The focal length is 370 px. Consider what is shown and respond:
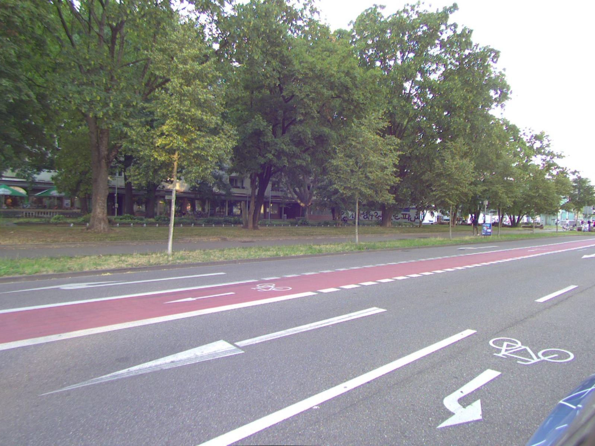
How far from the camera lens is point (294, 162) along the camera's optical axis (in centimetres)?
1812

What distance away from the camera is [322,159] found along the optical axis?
887 inches

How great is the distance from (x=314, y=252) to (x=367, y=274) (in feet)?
17.1

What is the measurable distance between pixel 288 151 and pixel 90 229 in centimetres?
1003

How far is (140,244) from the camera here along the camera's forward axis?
1516cm

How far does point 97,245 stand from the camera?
14283 mm

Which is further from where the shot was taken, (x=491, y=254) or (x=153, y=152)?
(x=491, y=254)

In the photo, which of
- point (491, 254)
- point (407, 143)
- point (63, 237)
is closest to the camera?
point (63, 237)

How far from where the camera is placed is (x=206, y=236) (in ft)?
62.7

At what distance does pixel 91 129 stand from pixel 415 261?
15.8 meters

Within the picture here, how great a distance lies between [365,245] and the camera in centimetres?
1842

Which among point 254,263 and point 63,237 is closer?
point 254,263

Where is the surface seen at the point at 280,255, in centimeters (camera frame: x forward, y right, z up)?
(1366, -64, -115)

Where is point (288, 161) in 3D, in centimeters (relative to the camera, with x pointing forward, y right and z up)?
(1744, -46, 281)

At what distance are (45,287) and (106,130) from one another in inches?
454

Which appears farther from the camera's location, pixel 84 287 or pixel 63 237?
pixel 63 237

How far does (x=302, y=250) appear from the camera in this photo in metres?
15.2

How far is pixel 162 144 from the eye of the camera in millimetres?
11694

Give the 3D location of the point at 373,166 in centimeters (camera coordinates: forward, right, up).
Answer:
(1825, 366, 268)

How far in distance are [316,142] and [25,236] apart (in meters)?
13.3

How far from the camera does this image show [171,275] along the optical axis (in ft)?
30.4

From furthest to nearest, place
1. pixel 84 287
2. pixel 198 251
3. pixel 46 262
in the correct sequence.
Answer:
pixel 198 251, pixel 46 262, pixel 84 287

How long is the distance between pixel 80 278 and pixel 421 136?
23.9m
